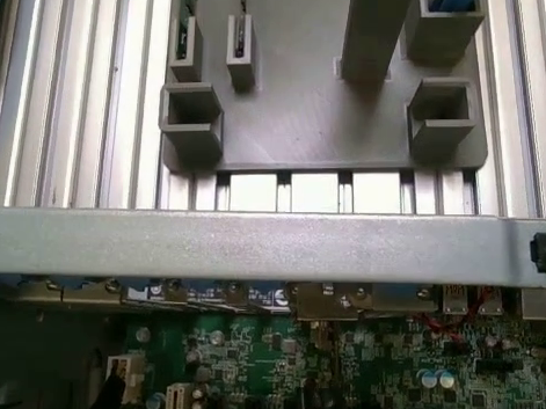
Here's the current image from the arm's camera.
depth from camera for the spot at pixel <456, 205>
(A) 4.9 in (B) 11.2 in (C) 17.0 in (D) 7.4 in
(B) 11.2 in
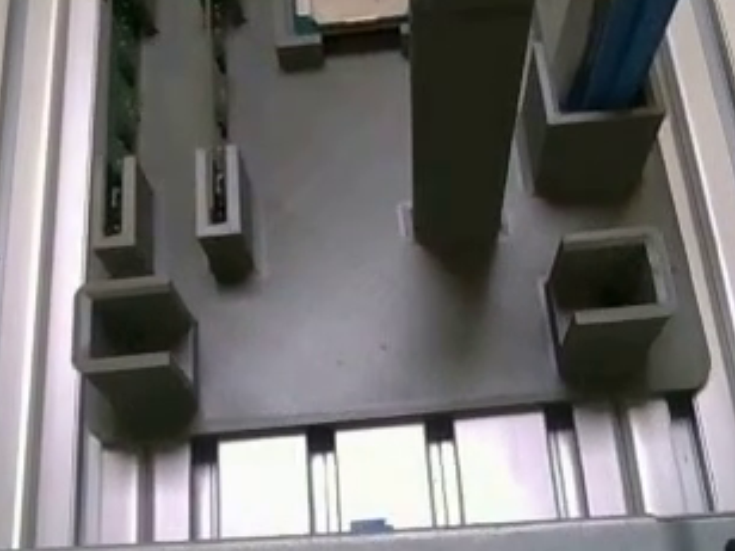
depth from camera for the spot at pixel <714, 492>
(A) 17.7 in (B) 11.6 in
(B) 11.6 in
